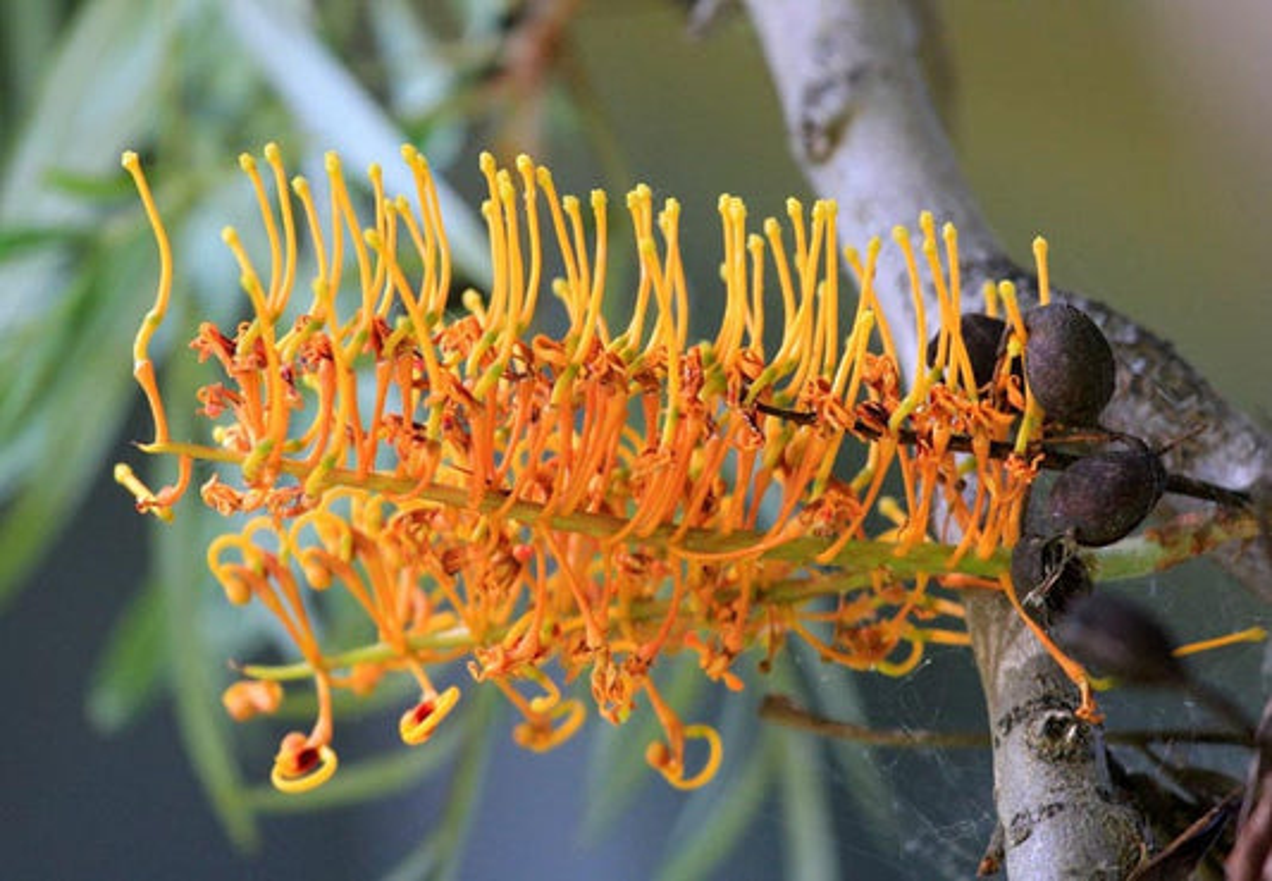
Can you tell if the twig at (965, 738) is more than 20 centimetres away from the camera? yep
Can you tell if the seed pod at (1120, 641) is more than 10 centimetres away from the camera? yep
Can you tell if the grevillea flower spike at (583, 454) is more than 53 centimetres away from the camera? nope
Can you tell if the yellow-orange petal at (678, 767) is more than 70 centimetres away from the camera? nope
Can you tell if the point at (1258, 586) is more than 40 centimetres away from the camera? nope
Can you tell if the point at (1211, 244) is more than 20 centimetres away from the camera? yep
